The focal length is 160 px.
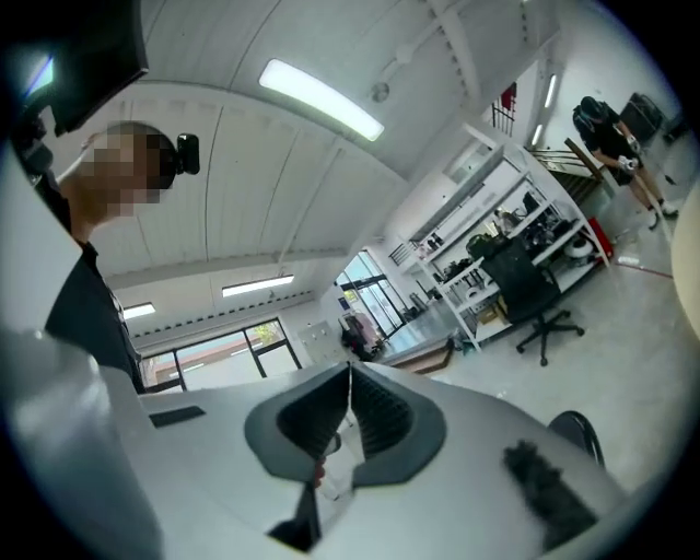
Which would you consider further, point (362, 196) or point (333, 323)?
point (333, 323)

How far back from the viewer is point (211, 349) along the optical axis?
3.019m

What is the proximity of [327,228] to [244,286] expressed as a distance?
5.386ft

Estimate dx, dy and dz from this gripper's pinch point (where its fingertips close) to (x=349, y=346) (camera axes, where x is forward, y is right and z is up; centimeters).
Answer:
(439.7, -12.1, -172.4)

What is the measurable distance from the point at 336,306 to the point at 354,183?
371.3 centimetres

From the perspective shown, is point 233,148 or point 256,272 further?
point 256,272

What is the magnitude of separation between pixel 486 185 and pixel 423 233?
634.3 cm

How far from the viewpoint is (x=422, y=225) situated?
6.937ft

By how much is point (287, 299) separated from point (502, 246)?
4587 millimetres

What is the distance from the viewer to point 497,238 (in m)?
1.435

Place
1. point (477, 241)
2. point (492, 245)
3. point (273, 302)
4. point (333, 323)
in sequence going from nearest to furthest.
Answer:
point (492, 245)
point (477, 241)
point (273, 302)
point (333, 323)

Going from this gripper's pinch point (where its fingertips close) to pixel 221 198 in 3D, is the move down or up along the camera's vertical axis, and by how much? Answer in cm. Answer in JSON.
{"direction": "up", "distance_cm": 93.2}

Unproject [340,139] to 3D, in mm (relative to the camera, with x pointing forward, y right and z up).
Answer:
(1329, -132, 1435)

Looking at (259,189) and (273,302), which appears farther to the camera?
(273,302)

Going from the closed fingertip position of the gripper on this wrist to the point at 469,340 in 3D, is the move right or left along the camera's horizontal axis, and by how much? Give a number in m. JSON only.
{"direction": "right", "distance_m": 1.678}

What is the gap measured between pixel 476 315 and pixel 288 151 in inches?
130.48

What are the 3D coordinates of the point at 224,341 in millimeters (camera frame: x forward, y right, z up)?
(3274, -3130, -1411)

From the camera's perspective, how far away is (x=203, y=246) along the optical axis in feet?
5.309

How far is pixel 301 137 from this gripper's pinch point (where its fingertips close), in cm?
195.3

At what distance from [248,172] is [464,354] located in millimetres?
3438

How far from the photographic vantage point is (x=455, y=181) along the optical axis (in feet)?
20.888

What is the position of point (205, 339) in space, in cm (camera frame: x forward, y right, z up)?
(297.1, -348.4, -131.2)

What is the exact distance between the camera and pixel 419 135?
1868 millimetres

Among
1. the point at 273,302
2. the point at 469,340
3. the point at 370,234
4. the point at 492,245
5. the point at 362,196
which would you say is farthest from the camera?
the point at 273,302

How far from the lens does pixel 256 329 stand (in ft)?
12.521

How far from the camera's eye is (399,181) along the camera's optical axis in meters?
2.388

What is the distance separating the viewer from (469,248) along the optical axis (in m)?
1.844
